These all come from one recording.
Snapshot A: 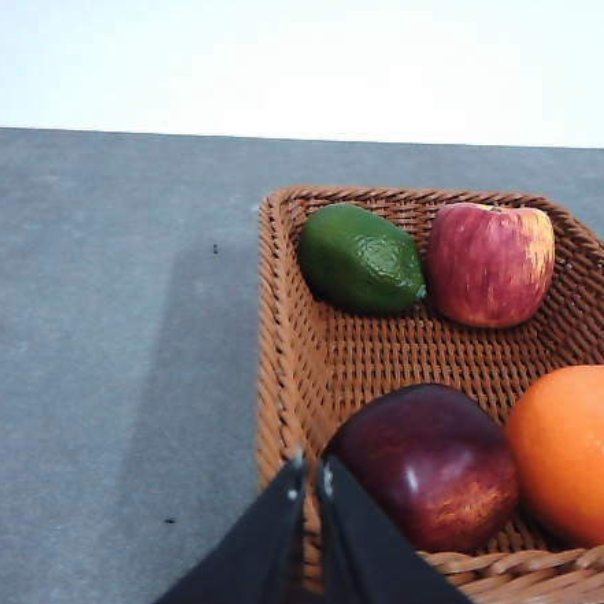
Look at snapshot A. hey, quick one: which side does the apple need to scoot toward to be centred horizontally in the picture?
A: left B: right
A
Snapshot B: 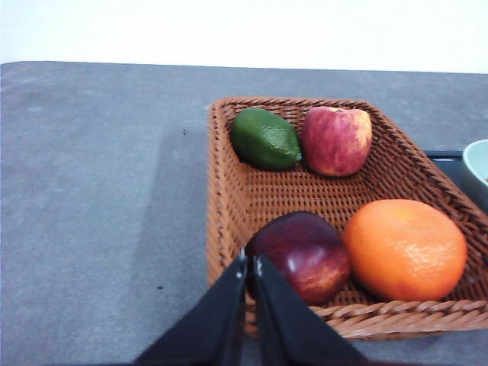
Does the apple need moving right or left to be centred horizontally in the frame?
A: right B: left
B
